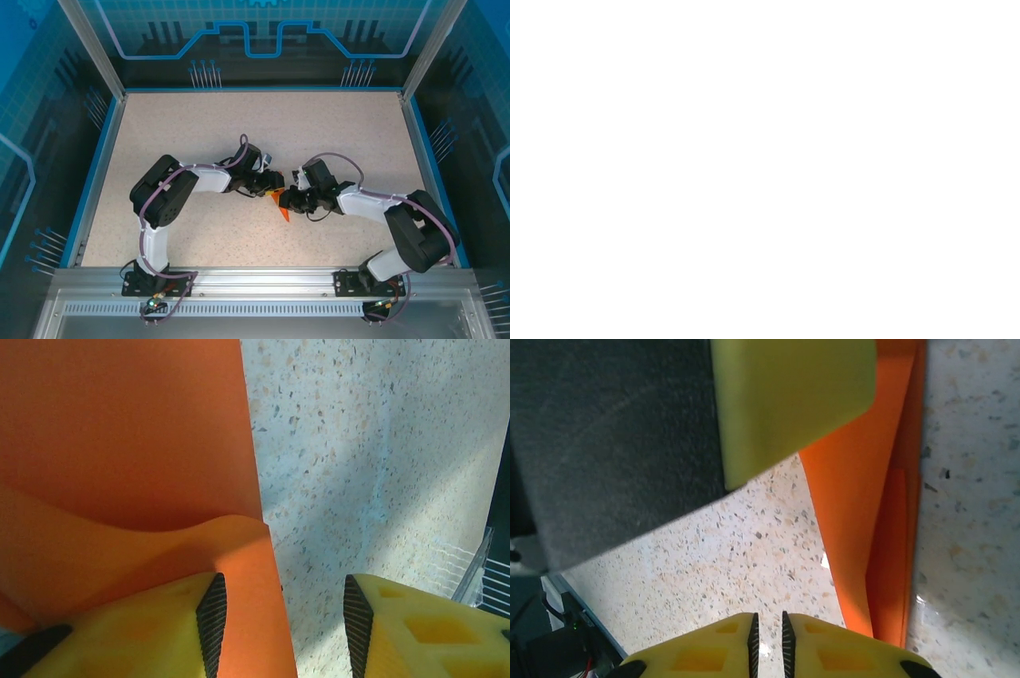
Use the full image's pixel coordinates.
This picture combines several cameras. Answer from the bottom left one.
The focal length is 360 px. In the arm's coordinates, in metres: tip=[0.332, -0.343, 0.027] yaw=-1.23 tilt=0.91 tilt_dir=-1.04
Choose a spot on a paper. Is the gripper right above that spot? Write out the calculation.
Paper: pixel (116, 405)
Where the gripper would land: (248, 570)
Gap right in the image ≈ -0.030 m
Gap up in the image ≈ 0.051 m
Image right, in the arm's axes = (cos(yaw), sin(yaw)) = (cos(-1.23), sin(-1.23)) = (0.334, -0.942)
Image up, in the arm's axes = (-sin(yaw), cos(yaw)) = (0.942, 0.334)
Move = gap right · image right + gap up · image up = -0.030 · (0.334, -0.942) + 0.051 · (0.942, 0.334) = (0.038, 0.045) m
New position = tip + move = (0.332, -0.343) + (0.038, 0.045) = (0.370, -0.298) m
Distance to move = √(0.038² + 0.045²) = 0.059 m
Lined up (within 0.02 m)? 0.059 ≥ 0.02, so no
